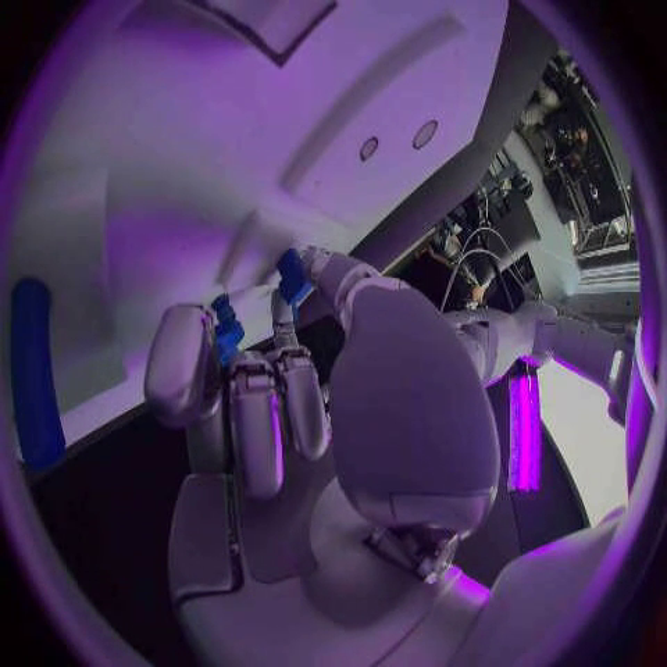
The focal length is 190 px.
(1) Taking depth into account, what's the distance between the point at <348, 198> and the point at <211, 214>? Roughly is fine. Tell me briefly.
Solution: That's roughly 0.09 m.
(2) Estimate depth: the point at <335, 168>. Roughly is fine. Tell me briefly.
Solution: The point at <335, 168> sits about 0.08 m away.
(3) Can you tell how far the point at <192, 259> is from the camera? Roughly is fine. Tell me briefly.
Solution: I'd estimate 0.08 m.
